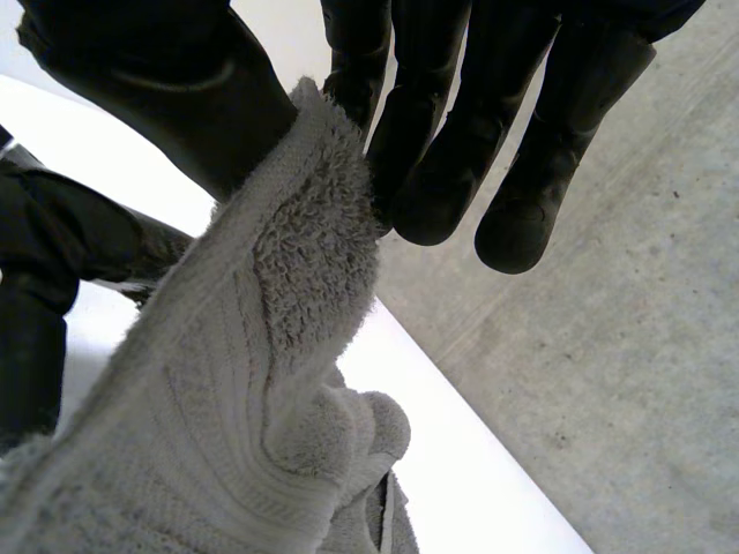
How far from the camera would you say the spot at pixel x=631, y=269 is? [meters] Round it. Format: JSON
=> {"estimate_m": 0.63}
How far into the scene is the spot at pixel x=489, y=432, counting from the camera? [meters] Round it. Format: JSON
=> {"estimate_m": 0.70}
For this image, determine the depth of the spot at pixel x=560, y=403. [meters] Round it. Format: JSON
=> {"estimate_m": 0.66}
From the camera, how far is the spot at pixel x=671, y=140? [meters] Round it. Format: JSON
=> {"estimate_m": 0.61}
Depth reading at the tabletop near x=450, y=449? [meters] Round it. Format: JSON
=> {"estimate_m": 0.61}
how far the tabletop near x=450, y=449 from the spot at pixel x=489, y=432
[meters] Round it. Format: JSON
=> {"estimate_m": 0.12}
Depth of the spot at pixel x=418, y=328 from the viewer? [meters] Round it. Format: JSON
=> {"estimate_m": 0.80}
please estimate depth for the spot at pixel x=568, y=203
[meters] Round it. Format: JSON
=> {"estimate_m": 0.68}
